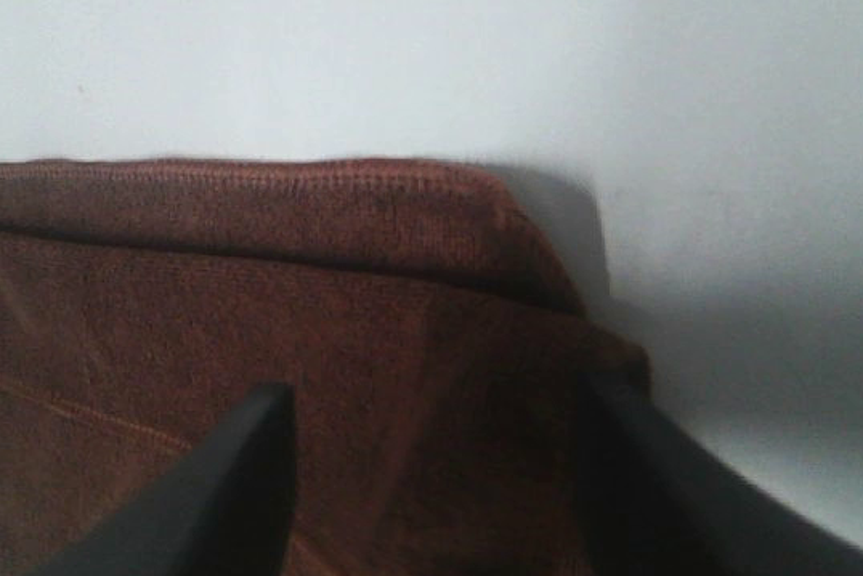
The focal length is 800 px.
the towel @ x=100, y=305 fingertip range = 12 centimeters
